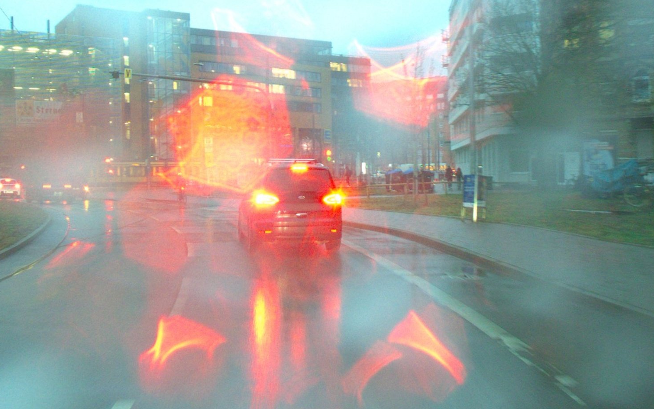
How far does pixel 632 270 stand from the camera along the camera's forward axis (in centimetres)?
1057

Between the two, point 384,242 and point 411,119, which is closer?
point 384,242

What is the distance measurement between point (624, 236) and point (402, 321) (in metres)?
8.18

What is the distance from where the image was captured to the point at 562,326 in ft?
24.5

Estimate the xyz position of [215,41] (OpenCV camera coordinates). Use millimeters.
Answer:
(-7231, -10106, 46452)

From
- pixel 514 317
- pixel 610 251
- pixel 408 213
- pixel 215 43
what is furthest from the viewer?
pixel 215 43

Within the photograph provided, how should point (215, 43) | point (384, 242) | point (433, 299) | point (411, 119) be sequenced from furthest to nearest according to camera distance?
point (215, 43) > point (411, 119) > point (384, 242) > point (433, 299)

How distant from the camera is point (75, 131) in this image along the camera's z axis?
6642 cm

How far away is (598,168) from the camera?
27.6m

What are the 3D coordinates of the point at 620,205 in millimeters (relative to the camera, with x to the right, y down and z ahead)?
(9226, 40, 22286)

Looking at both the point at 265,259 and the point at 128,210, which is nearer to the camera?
the point at 265,259

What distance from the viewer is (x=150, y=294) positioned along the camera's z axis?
31.3ft

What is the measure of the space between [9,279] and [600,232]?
11322 millimetres

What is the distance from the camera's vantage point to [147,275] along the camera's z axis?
11290 mm

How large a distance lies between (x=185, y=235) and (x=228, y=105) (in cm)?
855

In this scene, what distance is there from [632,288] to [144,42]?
2582 cm

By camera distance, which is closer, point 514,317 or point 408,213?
point 514,317

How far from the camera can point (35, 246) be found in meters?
15.4

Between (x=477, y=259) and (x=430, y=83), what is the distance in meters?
15.2

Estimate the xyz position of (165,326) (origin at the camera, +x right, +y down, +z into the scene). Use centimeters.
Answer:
(-166, 119, 749)

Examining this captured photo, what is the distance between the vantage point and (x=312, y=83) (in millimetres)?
13307

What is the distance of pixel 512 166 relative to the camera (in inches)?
2171

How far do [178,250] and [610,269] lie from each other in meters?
39.0
